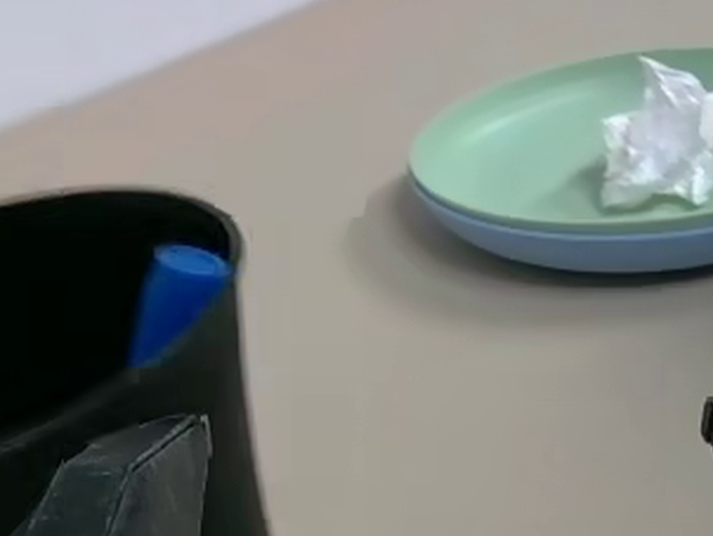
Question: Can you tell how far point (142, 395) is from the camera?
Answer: Approximately 11.5 centimetres.

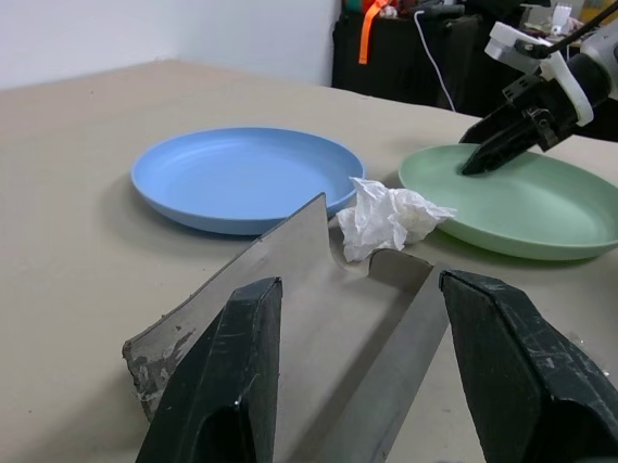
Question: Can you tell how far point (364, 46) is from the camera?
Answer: Approximately 117.1 centimetres.

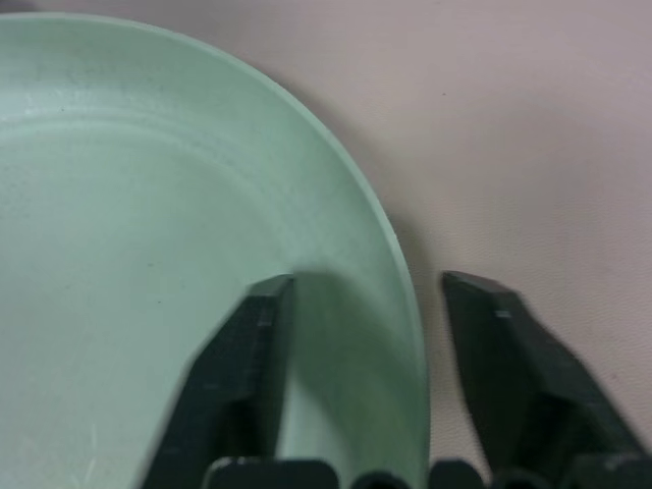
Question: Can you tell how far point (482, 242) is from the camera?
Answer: Approximately 11.3 centimetres.

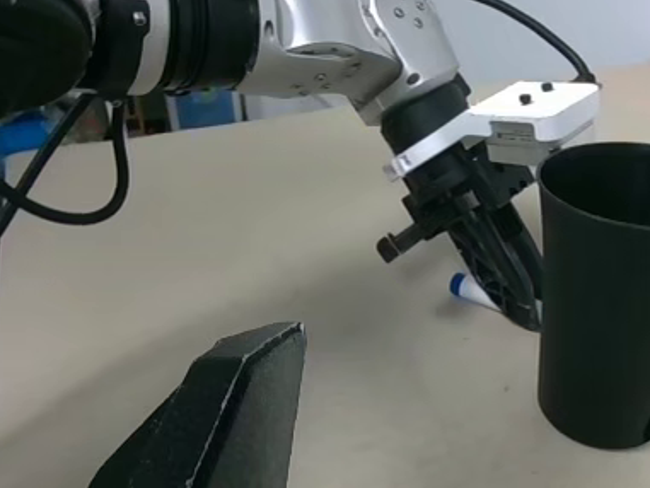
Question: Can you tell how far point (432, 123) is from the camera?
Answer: Approximately 32.7 centimetres.

